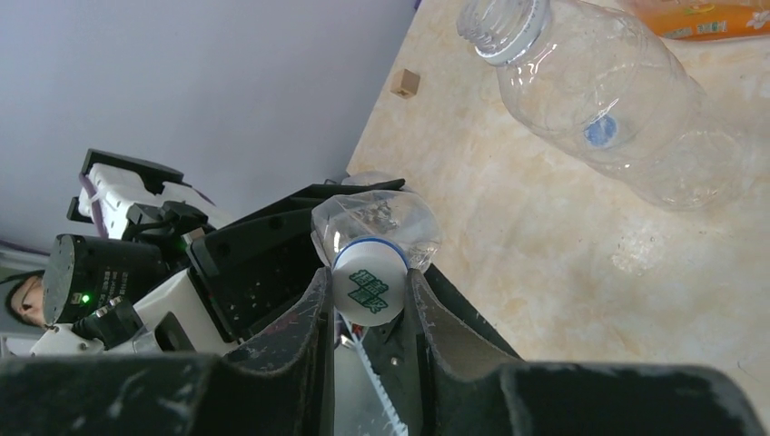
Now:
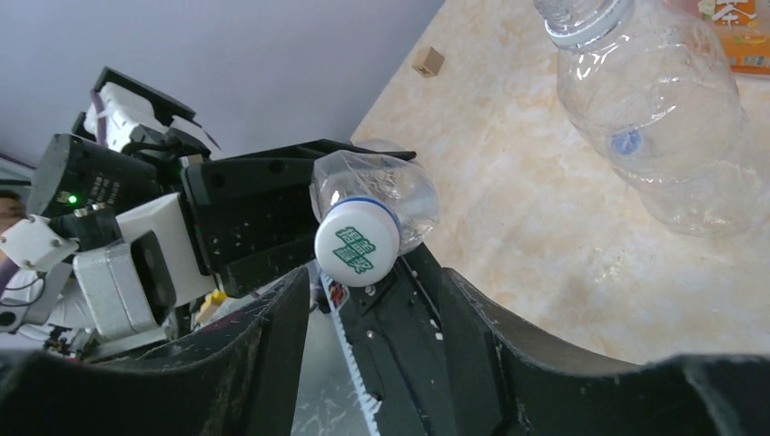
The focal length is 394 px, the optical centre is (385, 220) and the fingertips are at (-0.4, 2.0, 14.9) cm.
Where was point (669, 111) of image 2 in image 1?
[614, 104]
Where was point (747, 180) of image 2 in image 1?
[724, 144]
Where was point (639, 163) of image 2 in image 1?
[612, 152]
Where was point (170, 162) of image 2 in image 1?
[171, 237]
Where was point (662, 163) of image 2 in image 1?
[633, 147]
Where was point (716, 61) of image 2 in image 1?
[649, 47]
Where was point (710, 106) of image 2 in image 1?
[656, 90]
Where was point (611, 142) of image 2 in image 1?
[582, 135]
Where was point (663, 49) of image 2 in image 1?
[591, 48]
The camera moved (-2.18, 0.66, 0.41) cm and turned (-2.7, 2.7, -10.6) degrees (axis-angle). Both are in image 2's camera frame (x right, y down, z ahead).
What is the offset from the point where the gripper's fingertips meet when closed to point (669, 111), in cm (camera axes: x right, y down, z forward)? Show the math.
In image 1: (614, 104)
Lens distortion: small
Corrected for the turn = (614, 104) rotated by (2.7, -2.7, 10.6) degrees = (611, 129)
Parallax in x = 611 - 669 = -58 px
Pixels from centre = 611 - 385 = 226 px
Depth = (focal length * move right - pixels from centre * move ahead) / parallax = (394 * (-2.18) - 226 * 0.41) / (-58) = (-858.92 - 92.66) / (-58) = -951.58 / (-58) = 16.4 cm
Right of the camera: about 12.0 cm
Down from the camera: about -4.6 cm
From the fingertips = (right, down, depth) - fingertips = (12.0, -4.6, 16.4) - (-0.4, 2.0, 14.9) = (12.4, -6.6, 1.5) cm
Between the fingers? no
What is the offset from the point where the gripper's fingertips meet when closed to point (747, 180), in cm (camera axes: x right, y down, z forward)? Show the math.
In image 1: (724, 144)
Lens distortion: small
Corrected for the turn = (724, 144) rotated by (2.7, -2.7, 10.6) degrees = (704, 188)
Parallax in x = 704 - 747 = -43 px
Pixels from centre = 704 - 385 = 319 px
Depth = (focal length * move right - pixels from centre * move ahead) / parallax = (394 * (-2.18) - 319 * 0.41) / (-43) = (-858.92 - 130.79) / (-43) = -989.71 / (-43) = 23.0 cm
Right of the camera: about 21.5 cm
Down from the camera: about -2.4 cm
From the fingertips = (right, down, depth) - fingertips = (21.5, -2.4, 23.0) - (-0.4, 2.0, 14.9) = (21.9, -4.4, 8.1) cm
Between the fingers? no
